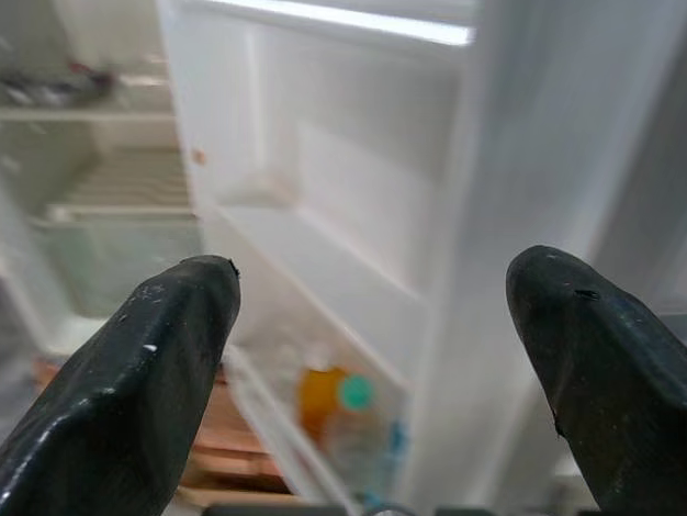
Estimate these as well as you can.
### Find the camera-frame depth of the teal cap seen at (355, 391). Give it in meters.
About 0.441 m.

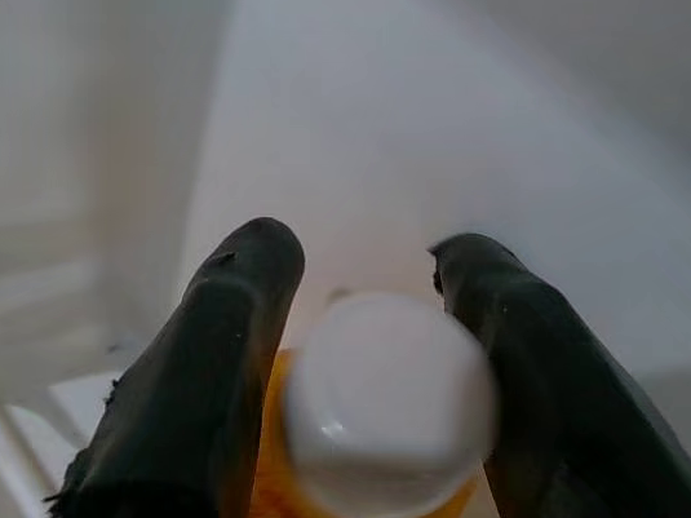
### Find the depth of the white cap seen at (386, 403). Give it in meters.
About 0.068 m.

